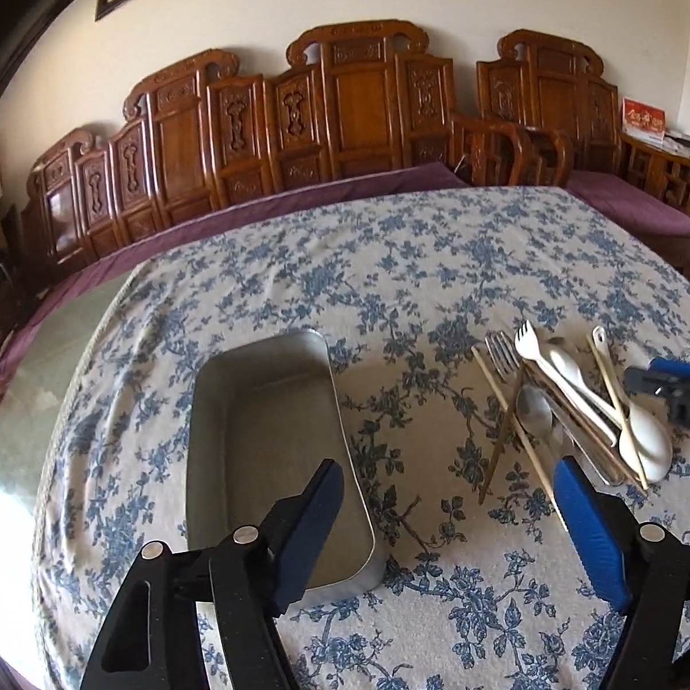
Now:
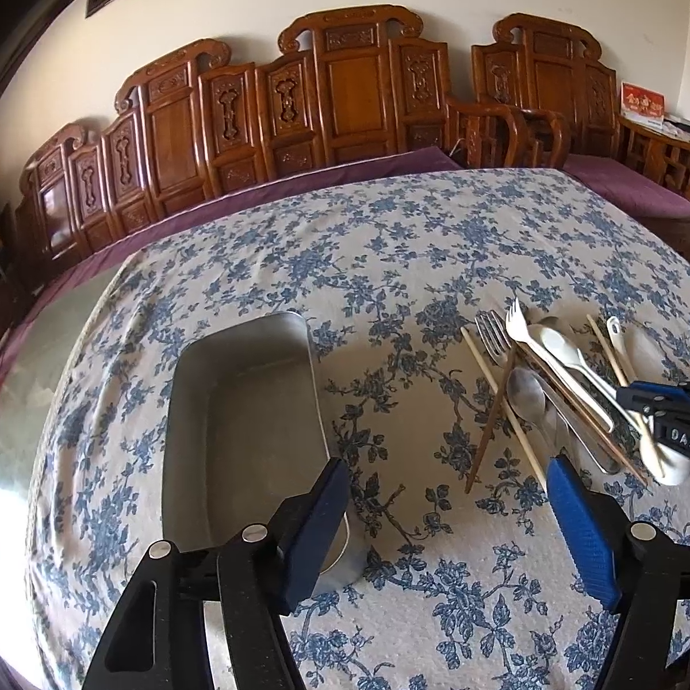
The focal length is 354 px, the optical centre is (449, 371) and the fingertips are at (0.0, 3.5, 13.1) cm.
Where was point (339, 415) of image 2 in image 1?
[357, 430]
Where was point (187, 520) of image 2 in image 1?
[209, 530]
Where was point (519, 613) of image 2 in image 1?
[529, 616]
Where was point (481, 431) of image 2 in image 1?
[492, 446]
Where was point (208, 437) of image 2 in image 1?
[226, 450]
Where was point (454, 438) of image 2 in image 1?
[467, 452]
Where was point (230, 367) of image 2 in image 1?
[247, 381]
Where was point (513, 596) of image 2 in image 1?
[524, 600]
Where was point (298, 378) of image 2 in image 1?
[315, 394]
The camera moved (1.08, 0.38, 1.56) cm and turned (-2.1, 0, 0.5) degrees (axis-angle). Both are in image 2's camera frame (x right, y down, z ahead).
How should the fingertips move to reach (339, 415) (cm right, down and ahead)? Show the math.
In image 1: (357, 430)
Lens distortion: too large to triangulate
Estimated depth ≈ 26.7 cm
Right of the camera ≈ -8.6 cm
Down from the camera ≈ 3.4 cm
Offset = (right, down, depth) − fingertips = (-8.6, 3.4, 26.7) − (0.0, 3.5, 13.1) = (-8.6, -0.1, 13.6) cm
Is that point where the fingertips would close? no
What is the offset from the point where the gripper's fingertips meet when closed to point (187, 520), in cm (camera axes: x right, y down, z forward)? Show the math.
In image 1: (209, 530)
Lens distortion: too large to triangulate
Estimated depth ≈ 17.0 cm
Right of the camera ≈ -17.3 cm
Down from the camera ≈ 9.8 cm
Offset = (right, down, depth) − fingertips = (-17.3, 9.8, 17.0) − (0.0, 3.5, 13.1) = (-17.3, 6.3, 3.9) cm
Is that point where the fingertips would close? no
